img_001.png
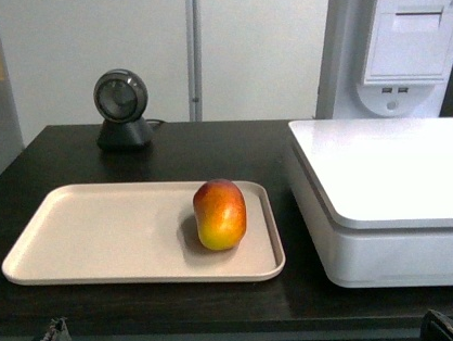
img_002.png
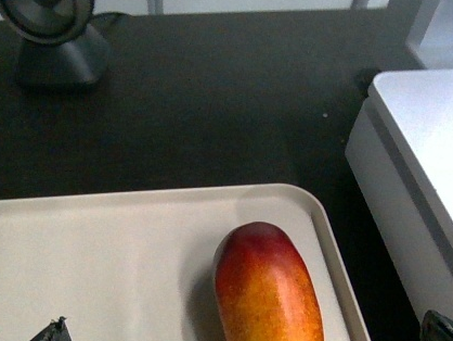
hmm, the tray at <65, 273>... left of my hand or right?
Looks like left.
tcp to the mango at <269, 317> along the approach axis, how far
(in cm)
Still 10.3 cm.
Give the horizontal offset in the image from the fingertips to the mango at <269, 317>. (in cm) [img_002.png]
Looks like 2.7 cm to the right.
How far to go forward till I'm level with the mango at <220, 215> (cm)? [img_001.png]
Estimated 33.7 cm.
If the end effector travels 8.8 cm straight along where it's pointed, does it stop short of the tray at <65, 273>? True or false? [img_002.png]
True
